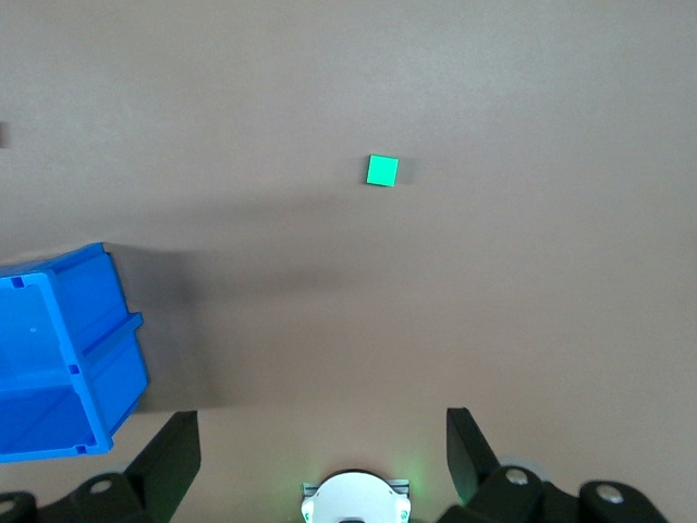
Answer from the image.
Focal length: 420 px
the spot at pixel <445, 494> camera range: 73.2 cm
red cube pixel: red cube not visible
camera-to-large blue plastic bin distance: 58.1 cm
pixel of the green cube: <382, 171>
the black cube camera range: black cube not visible
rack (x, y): rack not visible
